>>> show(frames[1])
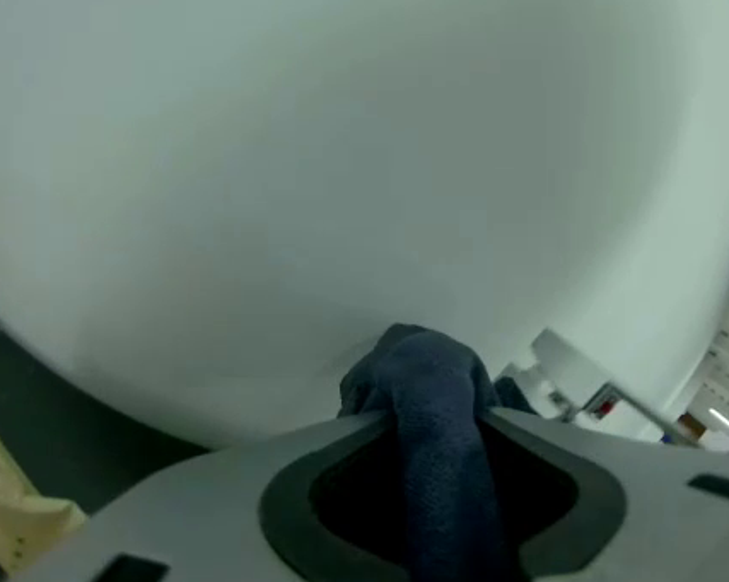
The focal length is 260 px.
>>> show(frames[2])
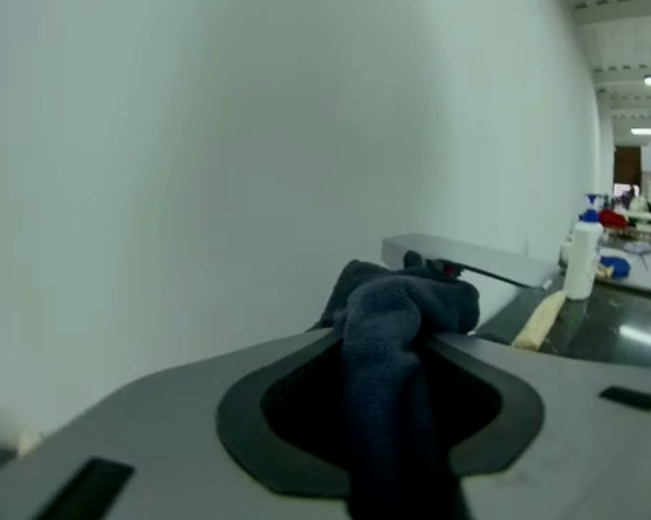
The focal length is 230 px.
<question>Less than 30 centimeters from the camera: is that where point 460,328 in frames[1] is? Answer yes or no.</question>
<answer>Yes.</answer>
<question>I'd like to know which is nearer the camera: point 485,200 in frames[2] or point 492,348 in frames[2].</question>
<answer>Point 492,348 in frames[2].</answer>
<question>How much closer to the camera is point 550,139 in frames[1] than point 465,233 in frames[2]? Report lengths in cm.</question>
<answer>16.8 centimeters.</answer>
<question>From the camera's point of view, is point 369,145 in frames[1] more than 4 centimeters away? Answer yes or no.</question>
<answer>Yes.</answer>
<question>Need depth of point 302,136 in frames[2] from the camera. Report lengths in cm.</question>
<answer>15.1 centimeters.</answer>
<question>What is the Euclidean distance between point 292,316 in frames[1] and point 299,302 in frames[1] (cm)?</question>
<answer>0.8 centimeters.</answer>
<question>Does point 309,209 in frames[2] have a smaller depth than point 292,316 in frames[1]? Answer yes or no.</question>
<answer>No.</answer>
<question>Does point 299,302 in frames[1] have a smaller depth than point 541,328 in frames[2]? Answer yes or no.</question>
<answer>Yes.</answer>
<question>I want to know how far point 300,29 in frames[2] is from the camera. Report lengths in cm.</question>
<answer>12.0 centimeters.</answer>
